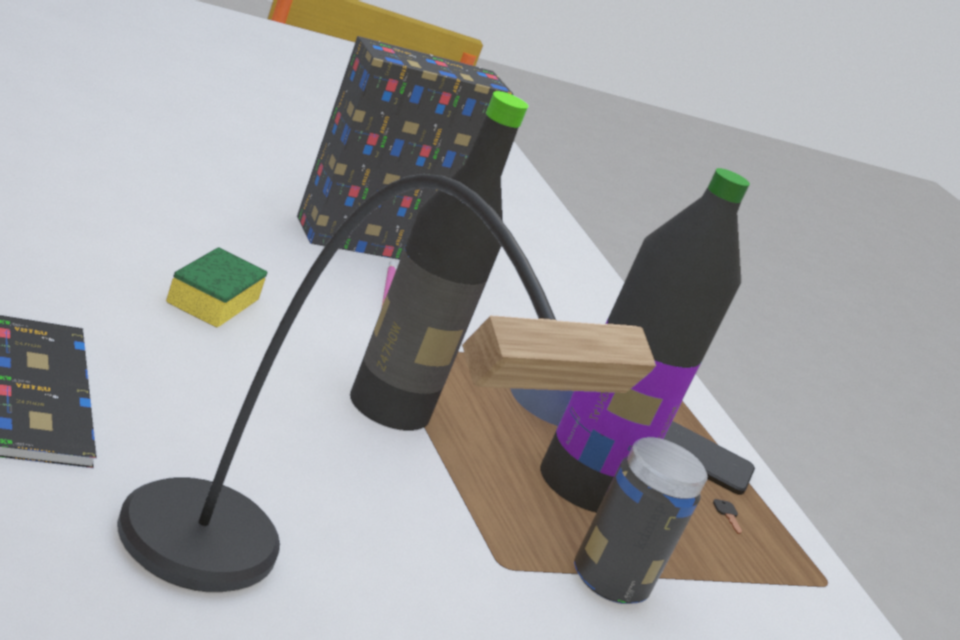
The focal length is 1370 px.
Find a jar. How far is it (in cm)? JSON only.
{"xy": [640, 521], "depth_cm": 104.2}
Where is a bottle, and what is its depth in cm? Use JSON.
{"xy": [437, 285], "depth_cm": 112.9}
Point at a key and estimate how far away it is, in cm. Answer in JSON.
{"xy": [727, 512], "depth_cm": 127.0}
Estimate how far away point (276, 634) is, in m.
0.907
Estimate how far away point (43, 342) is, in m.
1.092
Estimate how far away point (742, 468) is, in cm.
134.9
